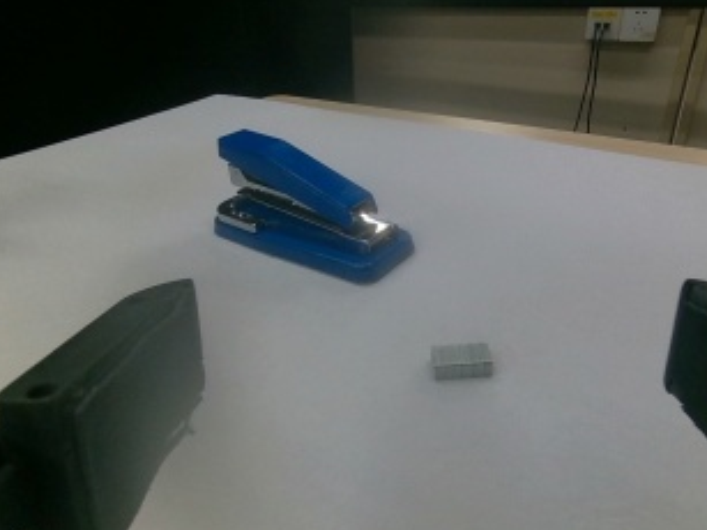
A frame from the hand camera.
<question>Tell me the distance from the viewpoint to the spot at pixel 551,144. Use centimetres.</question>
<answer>42.3</answer>
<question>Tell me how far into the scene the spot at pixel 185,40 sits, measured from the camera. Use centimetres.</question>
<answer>99.4</answer>
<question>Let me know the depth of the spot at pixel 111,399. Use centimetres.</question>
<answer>6.5</answer>
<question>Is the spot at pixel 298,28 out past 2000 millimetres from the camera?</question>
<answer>No</answer>
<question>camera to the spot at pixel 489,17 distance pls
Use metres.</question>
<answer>1.408</answer>
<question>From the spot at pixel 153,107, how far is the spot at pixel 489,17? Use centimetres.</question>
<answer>97.4</answer>
